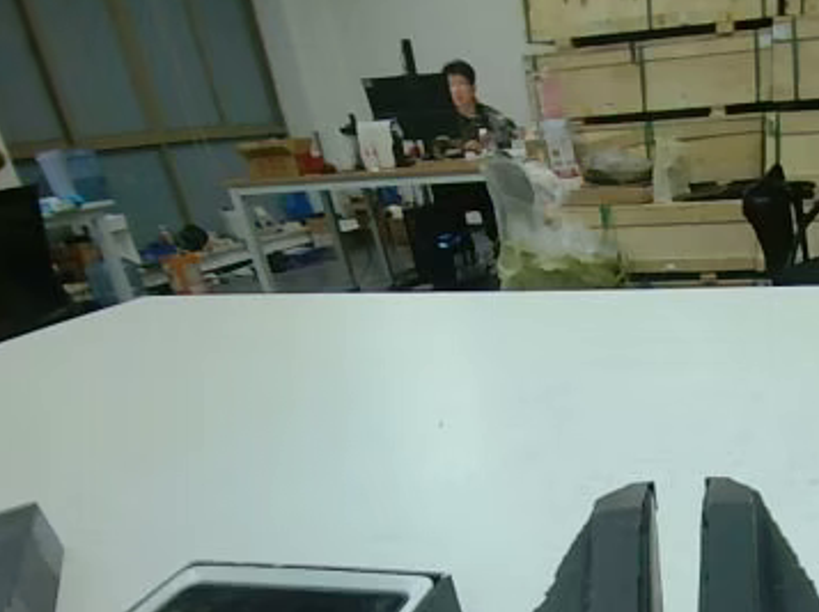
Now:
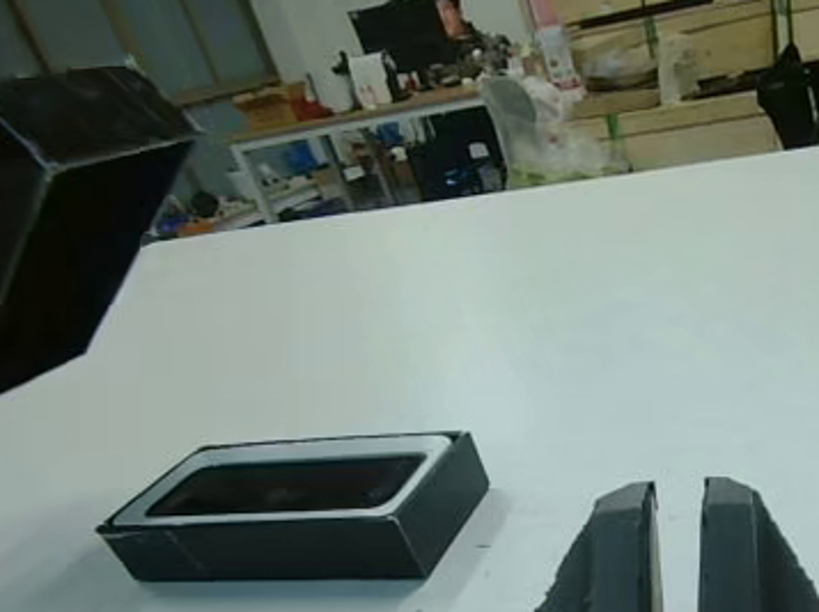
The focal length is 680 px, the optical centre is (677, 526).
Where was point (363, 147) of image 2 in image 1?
[361, 202]
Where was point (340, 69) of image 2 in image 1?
[348, 130]
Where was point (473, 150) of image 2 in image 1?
[469, 216]
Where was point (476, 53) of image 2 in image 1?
[482, 132]
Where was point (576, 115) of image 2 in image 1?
[572, 202]
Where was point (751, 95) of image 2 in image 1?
[736, 203]
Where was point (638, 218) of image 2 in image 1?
[622, 343]
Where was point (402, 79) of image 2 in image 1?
[407, 145]
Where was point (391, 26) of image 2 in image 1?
[402, 96]
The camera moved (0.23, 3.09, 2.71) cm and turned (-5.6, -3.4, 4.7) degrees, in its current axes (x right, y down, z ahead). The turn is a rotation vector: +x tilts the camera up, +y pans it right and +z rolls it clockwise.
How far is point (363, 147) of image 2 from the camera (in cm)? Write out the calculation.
Same point in image 1: (361, 202)
Lens distortion: small
Without the rotation = (361, 202) rotated by (5.6, 3.4, -4.7) degrees = (366, 153)
Shift in y = 153 - 147 = 6 px, too small to triangulate
Depth ≈ 367.6 cm
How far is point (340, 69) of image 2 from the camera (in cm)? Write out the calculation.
Same point in image 1: (348, 130)
Lens distortion: small
Without the rotation = (348, 130) rotated by (5.6, 3.4, -4.7) degrees = (343, 77)
Shift in y = 77 - 69 = 8 px, too small to triangulate
Depth ≈ 334.9 cm
